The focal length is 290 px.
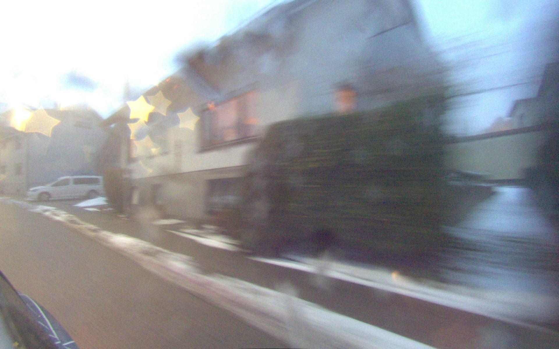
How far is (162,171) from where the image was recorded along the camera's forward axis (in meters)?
11.4

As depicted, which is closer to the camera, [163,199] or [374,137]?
[374,137]

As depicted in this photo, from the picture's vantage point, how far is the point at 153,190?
40.4 feet

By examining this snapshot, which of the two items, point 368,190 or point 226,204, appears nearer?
point 368,190

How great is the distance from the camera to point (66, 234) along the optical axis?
813 cm

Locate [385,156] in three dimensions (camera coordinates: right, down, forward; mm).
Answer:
(1420, -218, 3753)

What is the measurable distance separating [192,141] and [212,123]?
118 cm

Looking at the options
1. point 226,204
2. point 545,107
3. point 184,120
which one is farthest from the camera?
point 184,120

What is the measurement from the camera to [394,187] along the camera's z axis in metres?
3.67

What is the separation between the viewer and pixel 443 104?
11.0 feet

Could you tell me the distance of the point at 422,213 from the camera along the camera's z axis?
11.3 ft

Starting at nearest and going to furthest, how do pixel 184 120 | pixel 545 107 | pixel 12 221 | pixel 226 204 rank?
pixel 545 107, pixel 226 204, pixel 184 120, pixel 12 221

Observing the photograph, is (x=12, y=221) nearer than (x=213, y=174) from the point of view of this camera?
No

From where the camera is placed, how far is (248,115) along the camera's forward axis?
829 centimetres

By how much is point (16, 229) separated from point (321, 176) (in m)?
10.2

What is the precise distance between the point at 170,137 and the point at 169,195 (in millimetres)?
2181

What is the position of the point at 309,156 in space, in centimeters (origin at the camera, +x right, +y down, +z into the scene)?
(55, -27, 465)

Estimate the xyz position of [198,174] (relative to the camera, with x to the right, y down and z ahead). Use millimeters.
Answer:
(-2522, 29, 9601)

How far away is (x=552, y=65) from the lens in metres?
2.89

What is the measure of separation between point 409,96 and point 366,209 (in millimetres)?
1520

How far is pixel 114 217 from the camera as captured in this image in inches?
425

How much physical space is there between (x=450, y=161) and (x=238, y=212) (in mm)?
5778

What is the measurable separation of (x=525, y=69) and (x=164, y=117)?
11.0 meters
